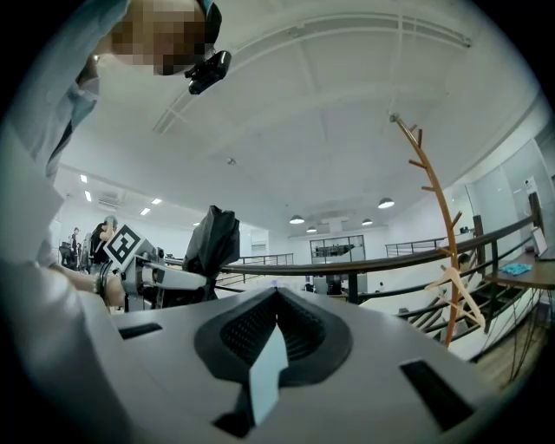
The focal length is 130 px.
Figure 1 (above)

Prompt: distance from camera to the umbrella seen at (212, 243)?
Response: Roughly 0.19 m

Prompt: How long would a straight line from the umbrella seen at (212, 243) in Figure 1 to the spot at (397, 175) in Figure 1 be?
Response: Roughly 5.59 m

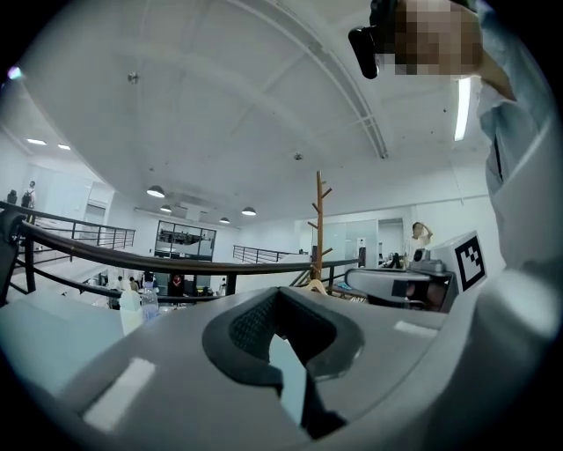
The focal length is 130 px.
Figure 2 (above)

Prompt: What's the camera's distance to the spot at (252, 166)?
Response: Roughly 3.93 m

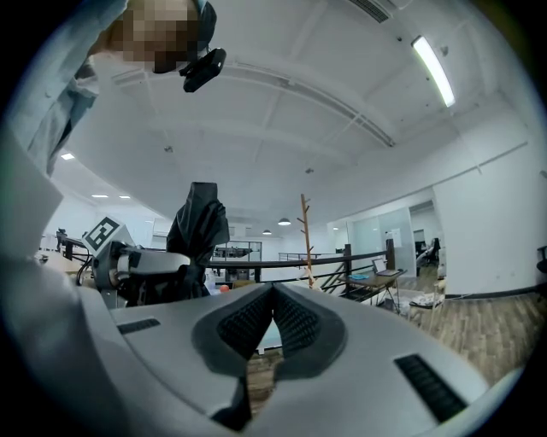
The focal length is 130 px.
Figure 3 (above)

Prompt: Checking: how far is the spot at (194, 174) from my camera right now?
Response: Roughly 3.72 m

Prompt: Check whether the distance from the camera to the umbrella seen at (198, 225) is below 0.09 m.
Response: No

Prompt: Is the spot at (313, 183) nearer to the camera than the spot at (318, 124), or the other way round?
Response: The spot at (318, 124)

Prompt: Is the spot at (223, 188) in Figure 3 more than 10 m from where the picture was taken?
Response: No

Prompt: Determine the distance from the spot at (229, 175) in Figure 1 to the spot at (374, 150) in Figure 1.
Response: Roughly 4.11 m

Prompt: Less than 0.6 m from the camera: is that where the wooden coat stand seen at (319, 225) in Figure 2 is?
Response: No

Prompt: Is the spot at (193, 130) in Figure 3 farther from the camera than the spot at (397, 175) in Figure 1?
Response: No

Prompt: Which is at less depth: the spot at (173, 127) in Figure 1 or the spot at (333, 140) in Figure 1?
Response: The spot at (173, 127) in Figure 1

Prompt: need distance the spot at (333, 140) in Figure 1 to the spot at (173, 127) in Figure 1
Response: Roughly 3.57 m

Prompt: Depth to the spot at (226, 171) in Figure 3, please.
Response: Roughly 3.83 m

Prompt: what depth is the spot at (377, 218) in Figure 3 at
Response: Roughly 4.38 m

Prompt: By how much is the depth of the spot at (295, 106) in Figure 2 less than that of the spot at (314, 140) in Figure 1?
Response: 0.79 m

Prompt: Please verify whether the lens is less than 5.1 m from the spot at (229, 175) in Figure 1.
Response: Yes

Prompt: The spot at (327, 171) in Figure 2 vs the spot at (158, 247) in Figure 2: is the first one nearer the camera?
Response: Yes

